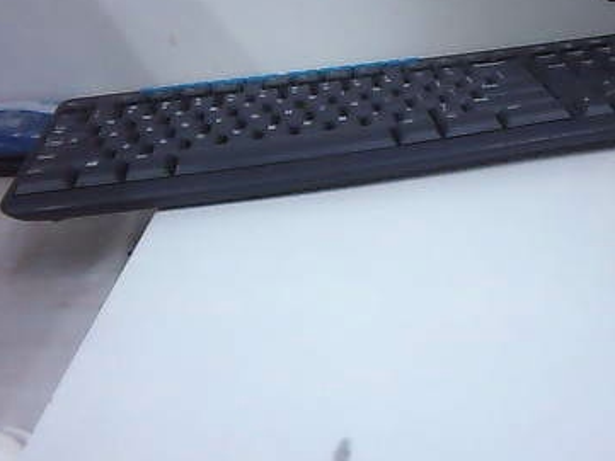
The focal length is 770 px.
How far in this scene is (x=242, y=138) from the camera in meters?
0.41

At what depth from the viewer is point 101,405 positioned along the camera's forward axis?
28.7 cm

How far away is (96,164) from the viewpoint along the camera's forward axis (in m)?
0.41

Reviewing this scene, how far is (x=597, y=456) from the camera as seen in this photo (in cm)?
23.3

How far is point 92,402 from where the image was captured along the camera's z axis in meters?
0.29

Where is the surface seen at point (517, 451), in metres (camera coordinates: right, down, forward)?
(0.065, 0.069, 0.239)

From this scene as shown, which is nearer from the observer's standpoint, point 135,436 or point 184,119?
point 135,436

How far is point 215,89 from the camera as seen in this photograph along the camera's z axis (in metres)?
0.48

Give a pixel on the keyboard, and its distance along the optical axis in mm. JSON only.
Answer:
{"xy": [416, 106], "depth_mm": 427}

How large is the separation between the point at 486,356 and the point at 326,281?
0.08 m

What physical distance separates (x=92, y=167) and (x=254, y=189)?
0.267ft

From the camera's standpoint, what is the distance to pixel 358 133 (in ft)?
1.32

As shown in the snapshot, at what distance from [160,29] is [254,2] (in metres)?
0.08

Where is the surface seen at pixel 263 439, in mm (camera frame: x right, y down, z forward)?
(-14, 68, 261)

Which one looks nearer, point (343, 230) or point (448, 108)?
point (343, 230)

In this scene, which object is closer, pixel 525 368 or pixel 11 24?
pixel 525 368

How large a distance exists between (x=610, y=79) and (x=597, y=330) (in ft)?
0.67

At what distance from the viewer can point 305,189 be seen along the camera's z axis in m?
0.40
